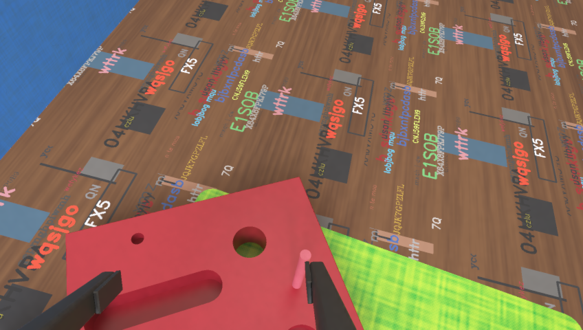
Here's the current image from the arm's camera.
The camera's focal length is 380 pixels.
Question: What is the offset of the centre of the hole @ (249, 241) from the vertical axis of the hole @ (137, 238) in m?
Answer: 0.067 m

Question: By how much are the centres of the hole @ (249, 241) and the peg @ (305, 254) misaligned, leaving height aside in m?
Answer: 0.038 m

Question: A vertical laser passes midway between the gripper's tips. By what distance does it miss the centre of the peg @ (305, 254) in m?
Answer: 0.045 m

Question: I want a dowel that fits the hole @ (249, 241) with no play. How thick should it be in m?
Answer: 0.021 m

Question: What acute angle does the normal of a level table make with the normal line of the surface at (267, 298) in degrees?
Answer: 0 degrees

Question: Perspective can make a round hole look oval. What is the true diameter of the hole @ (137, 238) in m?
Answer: 0.008 m

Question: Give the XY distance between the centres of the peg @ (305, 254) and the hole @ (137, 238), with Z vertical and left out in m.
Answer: 0.099 m

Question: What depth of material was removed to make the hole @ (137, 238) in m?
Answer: 0.007 m

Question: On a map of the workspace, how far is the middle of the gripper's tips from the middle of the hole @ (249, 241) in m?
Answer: 0.047 m

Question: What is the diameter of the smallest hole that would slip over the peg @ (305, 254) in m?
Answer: 0.005 m

